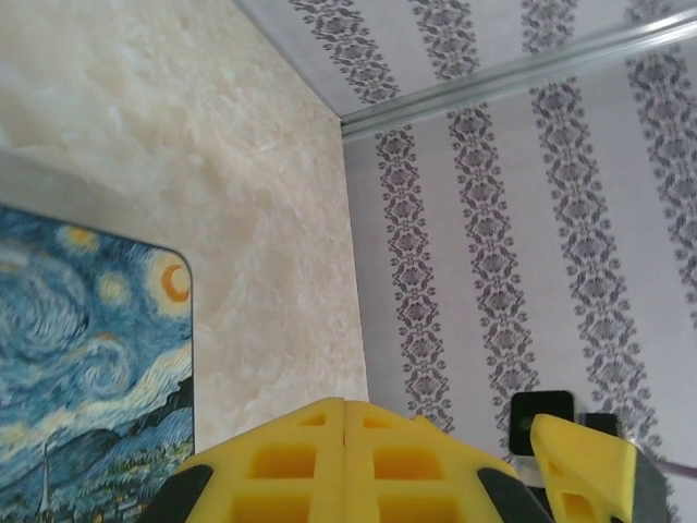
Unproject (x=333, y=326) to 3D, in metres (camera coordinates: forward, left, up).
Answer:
(0.571, 0.010, -0.081)

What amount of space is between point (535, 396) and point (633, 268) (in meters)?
0.450

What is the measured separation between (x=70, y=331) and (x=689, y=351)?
0.699m

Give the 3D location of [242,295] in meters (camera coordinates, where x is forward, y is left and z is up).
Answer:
(0.396, 0.091, -0.028)

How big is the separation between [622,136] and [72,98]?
696 mm

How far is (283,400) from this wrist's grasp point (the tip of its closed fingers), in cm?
35.5

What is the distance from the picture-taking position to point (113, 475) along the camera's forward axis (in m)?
0.169

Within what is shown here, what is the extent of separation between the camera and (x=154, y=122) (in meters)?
0.327

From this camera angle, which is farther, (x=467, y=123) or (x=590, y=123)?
(x=467, y=123)

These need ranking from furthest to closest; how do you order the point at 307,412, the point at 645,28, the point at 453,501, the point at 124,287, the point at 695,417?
the point at 645,28 → the point at 695,417 → the point at 124,287 → the point at 307,412 → the point at 453,501

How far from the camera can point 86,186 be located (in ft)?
0.865

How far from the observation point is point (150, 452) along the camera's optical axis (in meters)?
0.187

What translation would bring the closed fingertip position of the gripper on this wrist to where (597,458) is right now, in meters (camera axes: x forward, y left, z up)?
(0.065, -0.095, -0.038)

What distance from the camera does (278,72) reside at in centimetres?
54.2

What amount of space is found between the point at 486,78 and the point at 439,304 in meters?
0.380

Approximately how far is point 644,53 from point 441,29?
312 mm

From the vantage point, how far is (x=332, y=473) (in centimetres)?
6.3

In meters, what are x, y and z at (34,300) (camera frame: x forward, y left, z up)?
(0.152, 0.110, -0.013)

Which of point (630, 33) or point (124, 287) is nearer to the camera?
point (124, 287)

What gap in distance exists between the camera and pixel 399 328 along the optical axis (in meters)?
0.719

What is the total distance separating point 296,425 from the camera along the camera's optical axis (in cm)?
7.8

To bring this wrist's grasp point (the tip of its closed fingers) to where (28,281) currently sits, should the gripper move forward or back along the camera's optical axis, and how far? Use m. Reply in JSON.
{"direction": "forward", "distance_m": 0.058}

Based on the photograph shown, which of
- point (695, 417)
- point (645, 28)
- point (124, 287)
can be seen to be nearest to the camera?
point (124, 287)

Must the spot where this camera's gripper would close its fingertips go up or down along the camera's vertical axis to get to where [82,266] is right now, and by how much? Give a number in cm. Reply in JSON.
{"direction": "up", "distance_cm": 3.4}

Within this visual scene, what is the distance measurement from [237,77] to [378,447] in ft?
1.506

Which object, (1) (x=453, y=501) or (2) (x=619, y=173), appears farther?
(2) (x=619, y=173)

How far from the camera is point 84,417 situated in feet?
0.532
